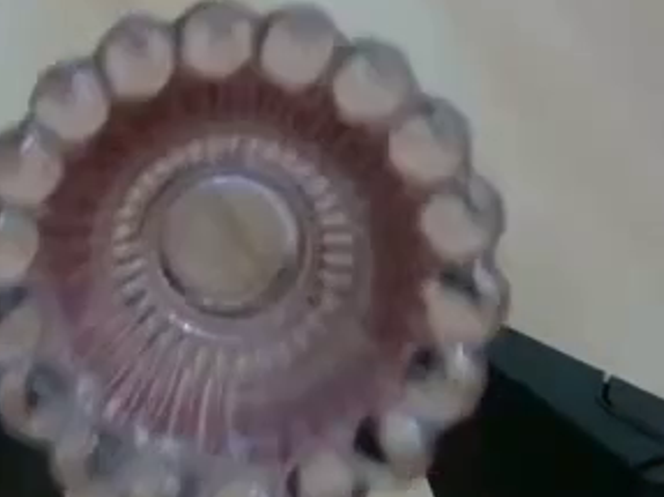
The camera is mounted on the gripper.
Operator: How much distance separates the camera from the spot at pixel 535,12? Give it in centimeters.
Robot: 14.1 cm
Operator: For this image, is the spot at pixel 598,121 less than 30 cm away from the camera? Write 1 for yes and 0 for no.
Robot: 1
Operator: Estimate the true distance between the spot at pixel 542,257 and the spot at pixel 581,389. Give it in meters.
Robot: 0.066 m
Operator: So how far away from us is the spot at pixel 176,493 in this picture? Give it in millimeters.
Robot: 70 mm
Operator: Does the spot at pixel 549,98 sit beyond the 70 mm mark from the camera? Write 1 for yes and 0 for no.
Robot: 1
